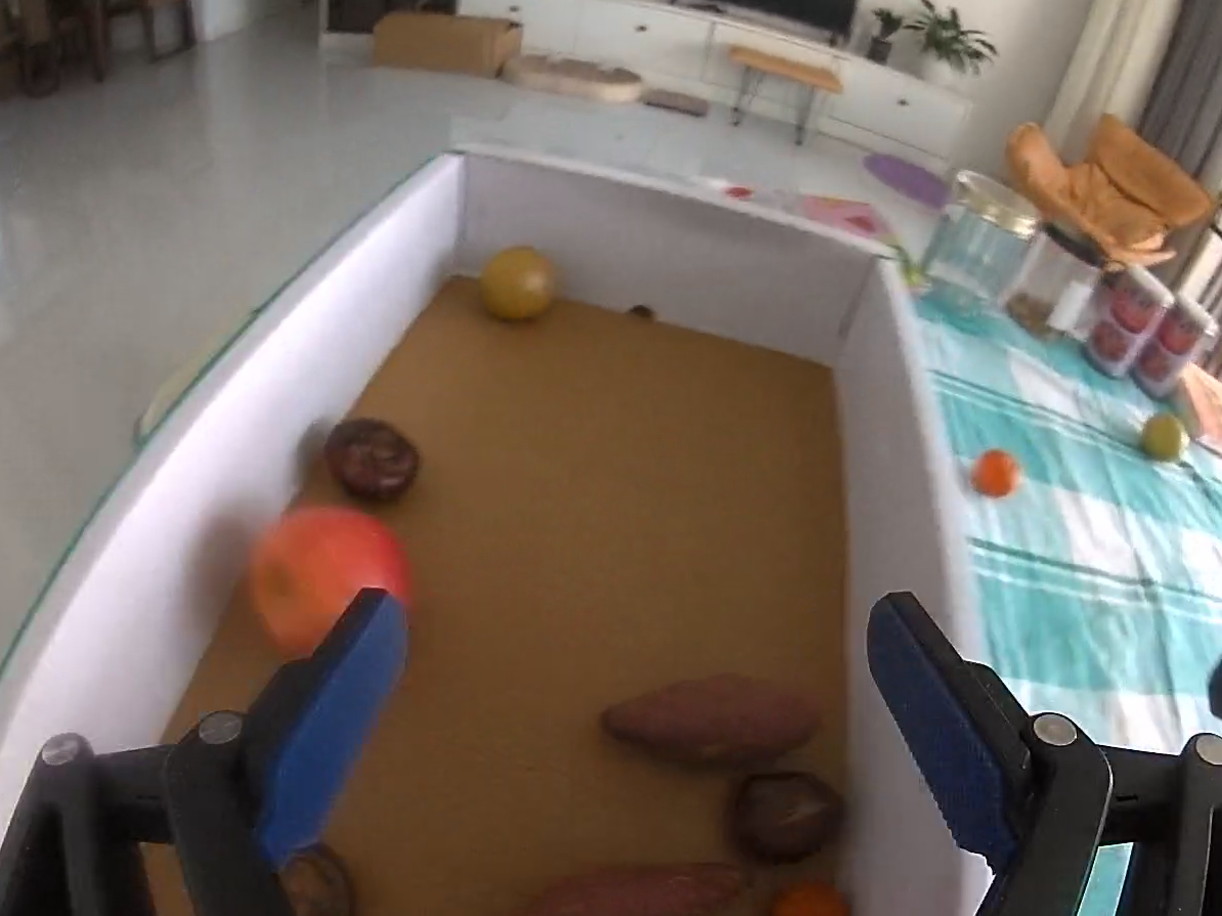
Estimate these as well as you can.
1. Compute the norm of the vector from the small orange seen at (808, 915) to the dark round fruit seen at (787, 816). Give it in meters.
Best guess: 0.043 m.
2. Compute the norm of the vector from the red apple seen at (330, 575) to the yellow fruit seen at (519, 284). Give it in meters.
Best guess: 0.235 m.
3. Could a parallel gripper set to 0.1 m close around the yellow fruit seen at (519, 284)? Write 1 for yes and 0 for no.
1
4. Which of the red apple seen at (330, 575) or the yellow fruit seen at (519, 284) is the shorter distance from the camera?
It's the red apple.
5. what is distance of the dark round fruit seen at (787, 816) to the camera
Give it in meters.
It's about 0.204 m away.
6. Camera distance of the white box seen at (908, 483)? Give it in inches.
The white box seen at (908, 483) sits about 10.4 in away.
